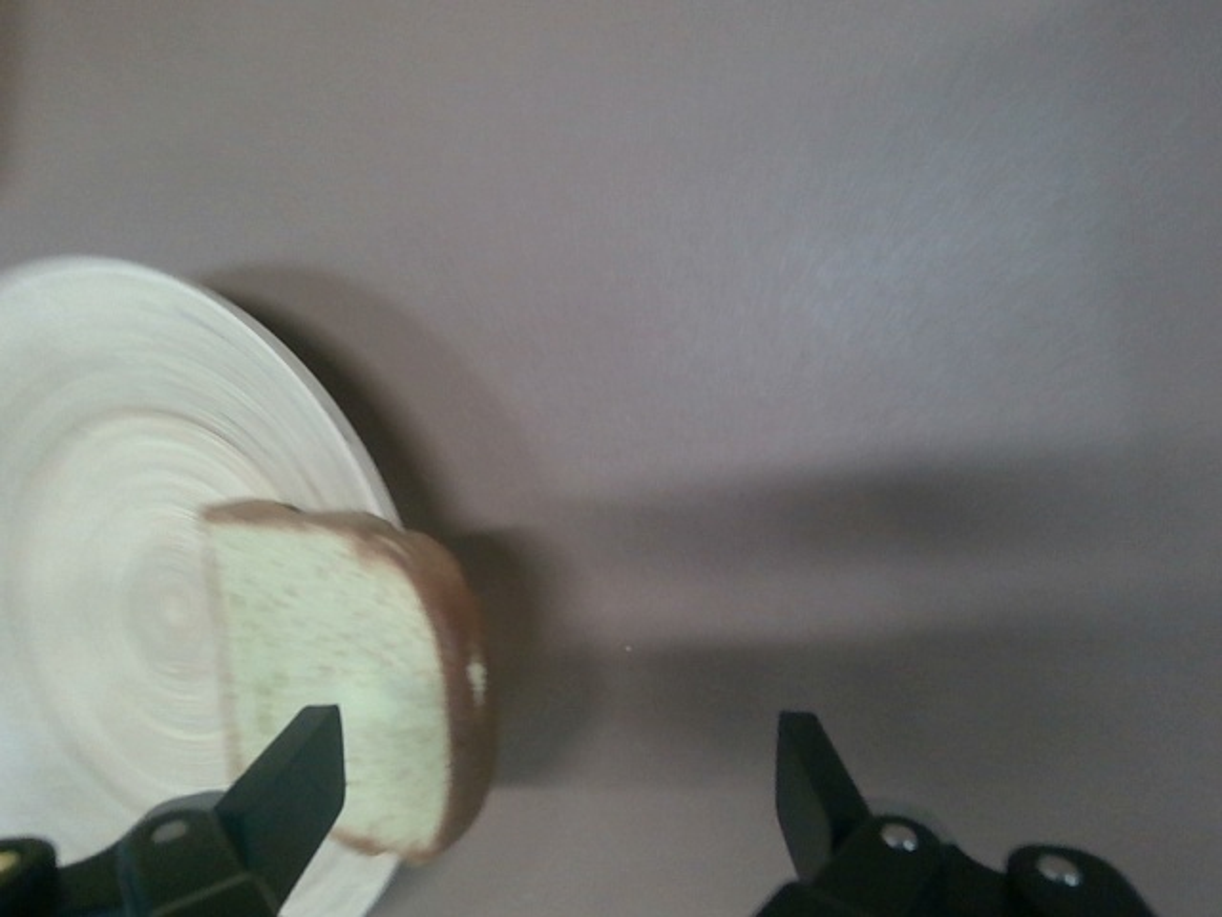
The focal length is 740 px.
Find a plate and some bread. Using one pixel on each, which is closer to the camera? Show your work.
Plate: at (149, 402), depth ~ 30.1 cm
Bread: at (346, 610), depth ~ 23.2 cm
Depths: 23.2 < 30.1
Answer: bread
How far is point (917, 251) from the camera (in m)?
0.221
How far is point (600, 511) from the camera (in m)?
0.263
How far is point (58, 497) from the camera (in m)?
0.329
